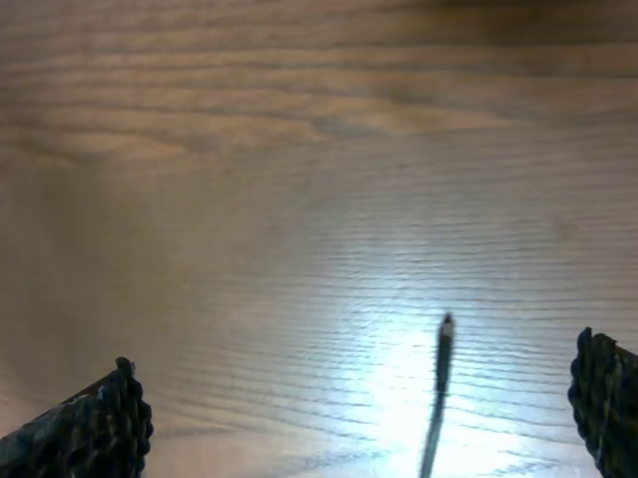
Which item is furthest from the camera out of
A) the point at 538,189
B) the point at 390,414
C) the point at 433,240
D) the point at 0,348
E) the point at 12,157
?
the point at 0,348

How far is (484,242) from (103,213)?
239mm

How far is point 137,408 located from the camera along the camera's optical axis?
0.10 meters

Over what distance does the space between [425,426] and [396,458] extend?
0.094 ft

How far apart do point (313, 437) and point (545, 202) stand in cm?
19.2

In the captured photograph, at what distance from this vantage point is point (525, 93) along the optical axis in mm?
198

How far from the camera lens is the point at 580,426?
8.2 cm

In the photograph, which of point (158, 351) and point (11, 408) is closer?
point (158, 351)

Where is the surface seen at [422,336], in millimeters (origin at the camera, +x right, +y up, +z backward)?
(57, -54, -234)

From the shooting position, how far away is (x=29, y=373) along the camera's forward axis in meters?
0.34

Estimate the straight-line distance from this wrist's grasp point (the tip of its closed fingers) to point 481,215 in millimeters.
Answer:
149

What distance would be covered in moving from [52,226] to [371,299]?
8.96 inches

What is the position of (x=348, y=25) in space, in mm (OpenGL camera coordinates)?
(16, 110, -220)

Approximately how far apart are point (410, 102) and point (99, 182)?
20.5 centimetres

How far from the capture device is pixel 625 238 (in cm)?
19.4

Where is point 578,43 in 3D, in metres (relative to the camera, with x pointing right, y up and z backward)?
(0.118, 0.089, -0.188)

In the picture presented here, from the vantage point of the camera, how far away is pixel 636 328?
199 millimetres

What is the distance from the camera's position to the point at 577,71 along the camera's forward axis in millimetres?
190

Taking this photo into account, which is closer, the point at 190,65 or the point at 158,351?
the point at 190,65

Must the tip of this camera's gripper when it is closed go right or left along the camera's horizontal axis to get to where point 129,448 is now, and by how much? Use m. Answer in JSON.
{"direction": "left", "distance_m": 0.046}

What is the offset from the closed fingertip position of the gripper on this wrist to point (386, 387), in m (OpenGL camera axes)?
(0.033, -0.051, -0.151)

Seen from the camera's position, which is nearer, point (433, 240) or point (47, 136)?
point (433, 240)

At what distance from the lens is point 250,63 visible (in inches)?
9.46

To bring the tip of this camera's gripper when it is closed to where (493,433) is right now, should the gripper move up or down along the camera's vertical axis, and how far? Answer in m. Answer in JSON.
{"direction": "down", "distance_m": 0.072}

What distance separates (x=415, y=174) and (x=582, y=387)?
0.15 metres

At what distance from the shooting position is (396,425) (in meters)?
0.25

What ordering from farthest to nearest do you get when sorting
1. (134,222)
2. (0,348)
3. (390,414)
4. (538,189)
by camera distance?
(0,348)
(134,222)
(390,414)
(538,189)
